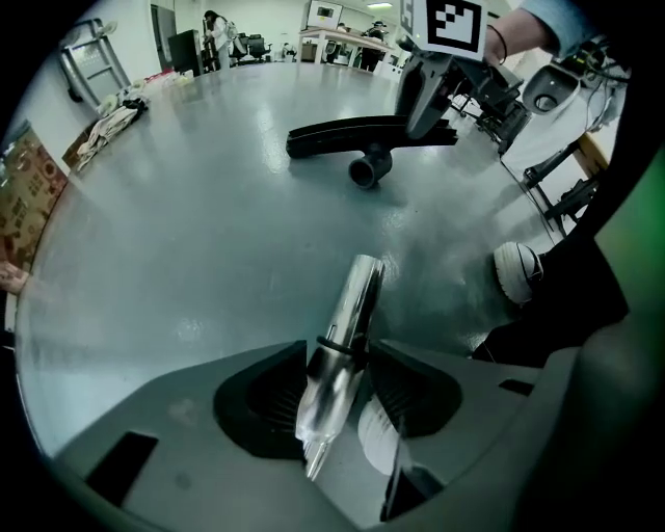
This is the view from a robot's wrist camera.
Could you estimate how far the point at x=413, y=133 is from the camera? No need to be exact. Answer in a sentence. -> The distance between the lens and the point at x=413, y=133 is 0.15 meters.
